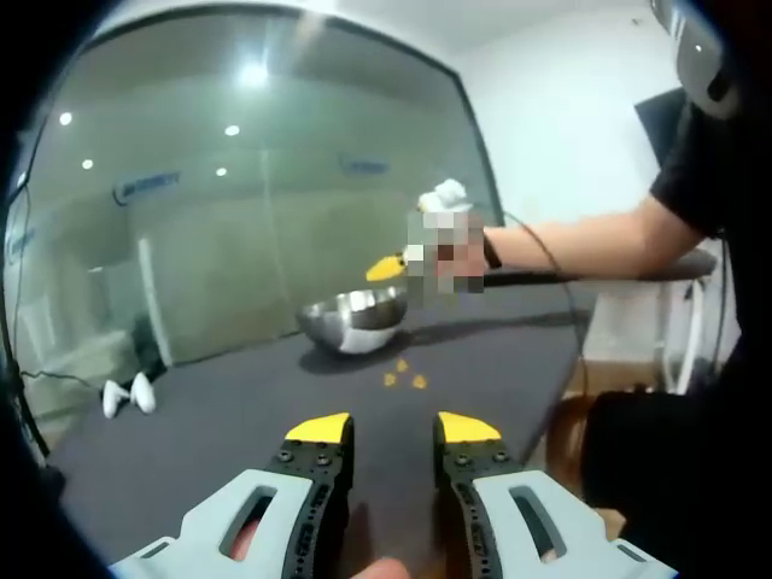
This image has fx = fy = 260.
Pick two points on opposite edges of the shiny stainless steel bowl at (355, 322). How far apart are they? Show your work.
Physical span ≈ 16.3 cm
Edge pixels: (302, 329), (403, 316)
Span in the image = √((403 - 302)² + (329 - 316)²) = 102 px
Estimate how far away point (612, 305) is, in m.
1.066
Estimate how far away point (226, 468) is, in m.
0.157
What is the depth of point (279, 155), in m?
0.698
